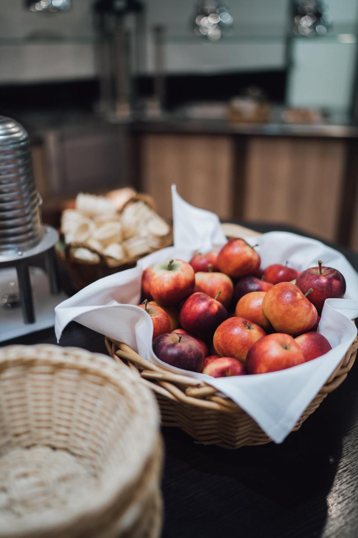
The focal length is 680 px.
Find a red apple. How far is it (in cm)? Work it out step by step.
Location: (273, 354)
Opposite edges: (246, 361), (299, 347)
Size in the image = √((299 − 246)² + (361 − 347)²) = 55 px
Actual size ≈ 7.2 cm
Distance = focal length × actual size / size in the image = 680 × 7.2 / 55 = 89.0 cm
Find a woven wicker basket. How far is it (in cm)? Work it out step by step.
Location: (105, 263)
Opposite edges: (69, 275), (171, 226)
Size in the image = √((171 − 69)² + (275 − 226)²) = 113 px
Actual size ≈ 20.5 cm
Distance = focal length × actual size / size in the image = 680 × 20.5 / 113 = 123.4 cm
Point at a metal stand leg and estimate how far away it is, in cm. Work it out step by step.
Location: (25, 292)
Opposite edges: (21, 261), (29, 322)
Size in the image = √((29 − 21)² + (322 − 261)²) = 62 px
Actual size ≈ 10.6 cm
Distance = focal length × actual size / size in the image = 680 × 10.6 / 62 = 116.3 cm
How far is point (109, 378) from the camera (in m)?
0.796
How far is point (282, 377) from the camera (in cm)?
86.3
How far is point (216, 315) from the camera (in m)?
1.027
